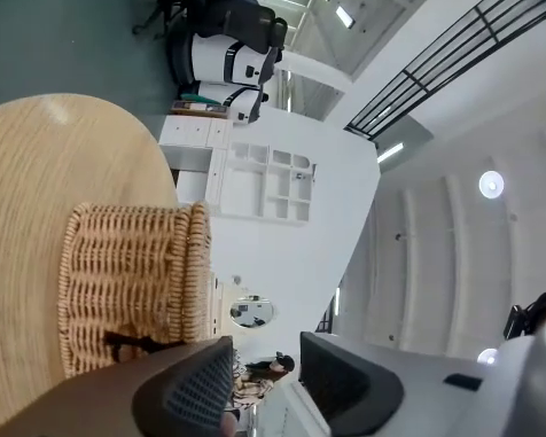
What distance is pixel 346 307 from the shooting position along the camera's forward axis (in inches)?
234.95

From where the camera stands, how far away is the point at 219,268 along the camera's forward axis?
6.433 ft

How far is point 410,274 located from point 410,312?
1106 mm

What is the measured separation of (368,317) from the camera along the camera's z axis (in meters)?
5.000

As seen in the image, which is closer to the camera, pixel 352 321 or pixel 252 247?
pixel 252 247

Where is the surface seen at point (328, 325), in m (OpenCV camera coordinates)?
(1.418, 2.590, 3.690)

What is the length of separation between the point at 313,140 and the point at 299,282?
229.2 centimetres

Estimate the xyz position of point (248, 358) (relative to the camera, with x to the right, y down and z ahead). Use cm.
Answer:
(-30.4, 180.7, 179.2)

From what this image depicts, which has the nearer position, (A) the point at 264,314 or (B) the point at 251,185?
(A) the point at 264,314

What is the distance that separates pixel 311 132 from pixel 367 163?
4.080 feet

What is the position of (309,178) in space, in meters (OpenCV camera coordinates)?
(0.491, -0.552, 2.360)

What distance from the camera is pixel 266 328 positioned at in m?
1.953

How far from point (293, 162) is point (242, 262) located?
57.20 inches

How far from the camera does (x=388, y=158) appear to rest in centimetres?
475.5

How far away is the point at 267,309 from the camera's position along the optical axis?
1997mm

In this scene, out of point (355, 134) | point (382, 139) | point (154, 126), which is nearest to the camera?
point (154, 126)

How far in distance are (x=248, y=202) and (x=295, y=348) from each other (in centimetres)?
212.4

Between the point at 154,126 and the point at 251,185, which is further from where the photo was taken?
the point at 251,185

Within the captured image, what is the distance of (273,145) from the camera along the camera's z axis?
2.582m

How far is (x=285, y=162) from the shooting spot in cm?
232.0

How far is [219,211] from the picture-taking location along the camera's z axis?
186.3 centimetres

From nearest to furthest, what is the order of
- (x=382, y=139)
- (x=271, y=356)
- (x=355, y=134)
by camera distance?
(x=271, y=356)
(x=355, y=134)
(x=382, y=139)

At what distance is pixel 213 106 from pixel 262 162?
90.8 centimetres
